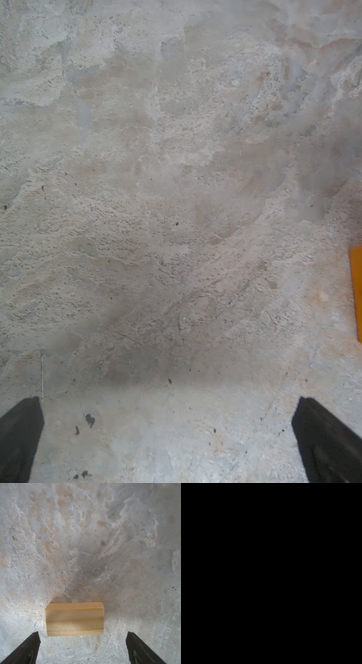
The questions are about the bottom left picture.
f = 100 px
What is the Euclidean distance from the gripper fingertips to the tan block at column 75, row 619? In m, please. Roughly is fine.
0.02 m
